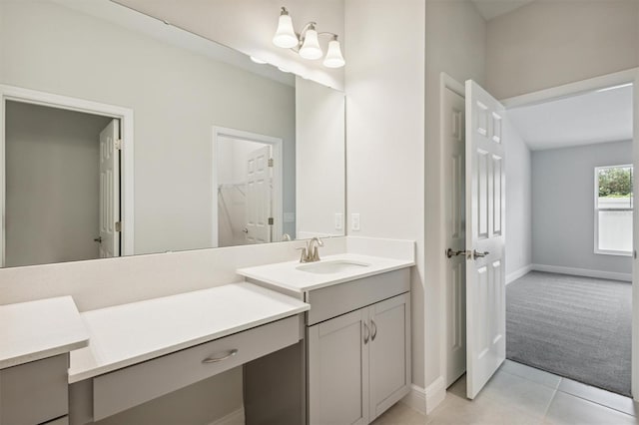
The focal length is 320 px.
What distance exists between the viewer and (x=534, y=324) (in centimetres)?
329

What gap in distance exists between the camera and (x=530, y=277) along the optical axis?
5461 millimetres

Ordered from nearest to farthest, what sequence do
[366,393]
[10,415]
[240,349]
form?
1. [10,415]
2. [240,349]
3. [366,393]

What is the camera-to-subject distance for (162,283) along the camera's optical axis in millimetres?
1431

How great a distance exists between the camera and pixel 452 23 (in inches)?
84.9

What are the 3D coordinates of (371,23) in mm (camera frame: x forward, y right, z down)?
(2119, 352, -1270)

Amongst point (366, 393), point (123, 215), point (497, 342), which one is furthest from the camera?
point (497, 342)

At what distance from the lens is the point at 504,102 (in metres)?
2.52

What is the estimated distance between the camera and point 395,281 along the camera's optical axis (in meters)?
1.80

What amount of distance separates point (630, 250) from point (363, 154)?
5.66m

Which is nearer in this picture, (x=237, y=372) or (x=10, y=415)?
(x=10, y=415)

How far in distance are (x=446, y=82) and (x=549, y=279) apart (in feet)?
15.9

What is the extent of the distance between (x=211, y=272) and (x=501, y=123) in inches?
93.1

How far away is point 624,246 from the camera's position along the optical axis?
17.1 ft

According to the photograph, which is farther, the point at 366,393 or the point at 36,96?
the point at 366,393

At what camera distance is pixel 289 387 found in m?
1.40

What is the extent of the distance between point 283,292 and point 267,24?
1.51 m

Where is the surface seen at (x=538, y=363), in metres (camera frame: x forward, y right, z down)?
(2.47, 1.71, 1.18)

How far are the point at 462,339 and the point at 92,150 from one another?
2.51 metres

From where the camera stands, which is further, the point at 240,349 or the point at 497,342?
the point at 497,342

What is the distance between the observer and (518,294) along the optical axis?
4.43m

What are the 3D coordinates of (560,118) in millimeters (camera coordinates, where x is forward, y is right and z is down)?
(4617, 3525, -1379)

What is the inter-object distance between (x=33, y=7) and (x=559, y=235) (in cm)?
727
